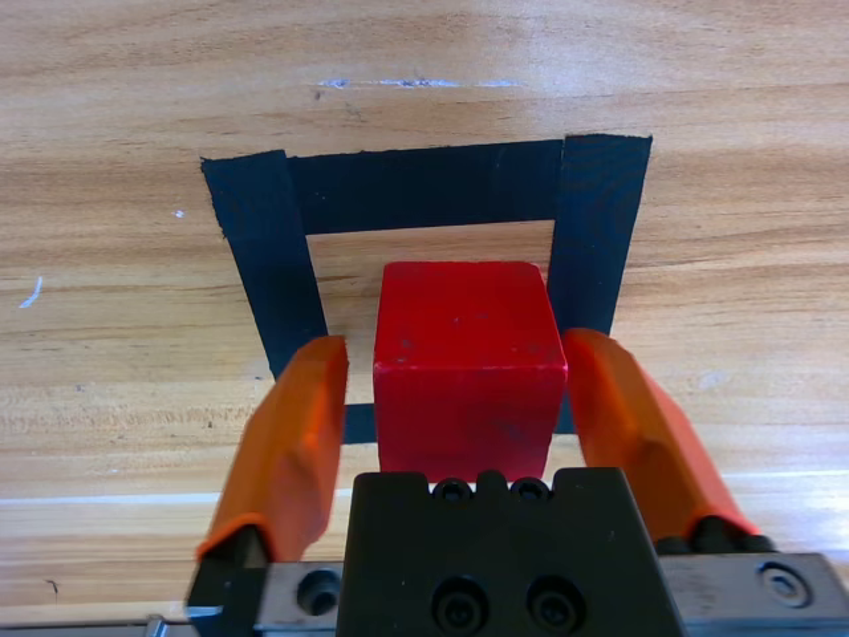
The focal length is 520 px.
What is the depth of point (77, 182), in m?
0.122
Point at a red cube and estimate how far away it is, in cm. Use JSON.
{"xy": [470, 364], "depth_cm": 10.7}
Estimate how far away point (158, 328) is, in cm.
15.0
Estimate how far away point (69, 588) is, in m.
0.251
